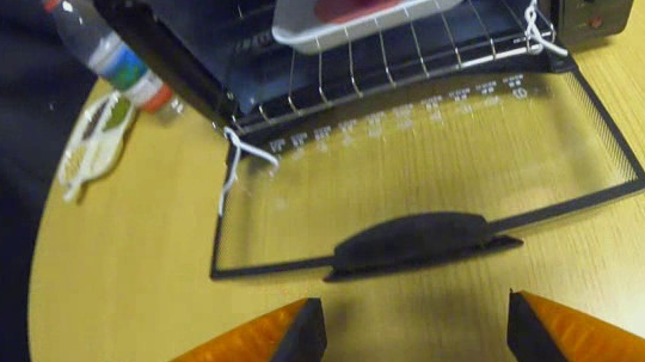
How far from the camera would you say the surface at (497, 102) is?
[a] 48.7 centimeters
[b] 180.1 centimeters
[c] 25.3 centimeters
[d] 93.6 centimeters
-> [c] 25.3 centimeters
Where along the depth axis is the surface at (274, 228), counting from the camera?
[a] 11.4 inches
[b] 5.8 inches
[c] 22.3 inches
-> [a] 11.4 inches
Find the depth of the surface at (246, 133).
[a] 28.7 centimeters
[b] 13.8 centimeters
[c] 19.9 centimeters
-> [a] 28.7 centimeters
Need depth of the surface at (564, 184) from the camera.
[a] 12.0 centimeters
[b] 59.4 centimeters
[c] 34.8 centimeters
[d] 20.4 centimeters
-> [d] 20.4 centimeters
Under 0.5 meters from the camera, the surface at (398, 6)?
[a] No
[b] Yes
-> [b] Yes
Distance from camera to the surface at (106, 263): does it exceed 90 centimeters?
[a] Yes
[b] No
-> [b] No
